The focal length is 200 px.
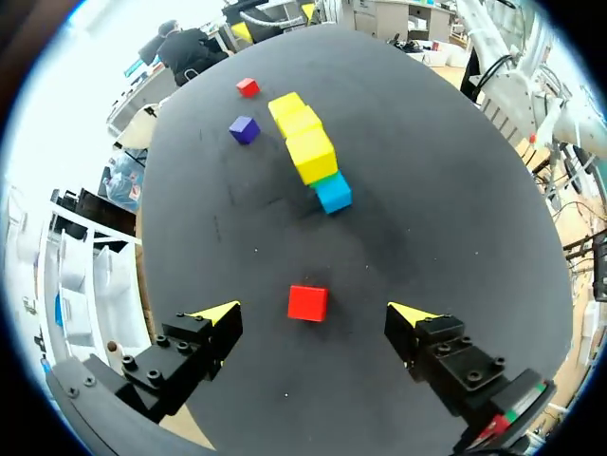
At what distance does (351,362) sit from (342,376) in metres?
0.019

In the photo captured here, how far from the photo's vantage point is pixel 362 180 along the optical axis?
22.2cm

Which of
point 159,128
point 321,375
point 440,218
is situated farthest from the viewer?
point 159,128

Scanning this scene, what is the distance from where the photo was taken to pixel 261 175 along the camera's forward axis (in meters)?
0.251

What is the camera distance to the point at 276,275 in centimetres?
21.0

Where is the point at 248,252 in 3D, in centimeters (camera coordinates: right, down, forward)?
(-7.4, 2.3, 22.3)

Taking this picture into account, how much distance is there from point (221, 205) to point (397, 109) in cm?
29.6

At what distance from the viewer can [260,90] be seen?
317mm

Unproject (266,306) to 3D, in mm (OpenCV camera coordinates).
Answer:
(-49, 80, 202)

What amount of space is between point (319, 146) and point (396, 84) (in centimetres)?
28.0

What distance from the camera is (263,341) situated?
191mm

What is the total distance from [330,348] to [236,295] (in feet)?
0.391

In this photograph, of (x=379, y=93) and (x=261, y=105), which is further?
(x=261, y=105)

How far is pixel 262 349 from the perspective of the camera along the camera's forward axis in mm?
188

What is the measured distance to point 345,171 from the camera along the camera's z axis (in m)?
0.229

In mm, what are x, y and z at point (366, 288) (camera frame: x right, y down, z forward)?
(54, 56, 189)

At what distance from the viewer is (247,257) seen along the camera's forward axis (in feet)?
0.727

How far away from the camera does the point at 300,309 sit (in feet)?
0.546

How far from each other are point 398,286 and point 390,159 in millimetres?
151

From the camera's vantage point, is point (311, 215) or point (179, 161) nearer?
point (311, 215)

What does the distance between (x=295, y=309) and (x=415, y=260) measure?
12.9cm

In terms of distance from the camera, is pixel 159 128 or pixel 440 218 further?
pixel 159 128

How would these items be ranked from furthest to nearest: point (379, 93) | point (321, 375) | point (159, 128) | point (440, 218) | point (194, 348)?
point (159, 128) > point (379, 93) > point (440, 218) > point (321, 375) > point (194, 348)
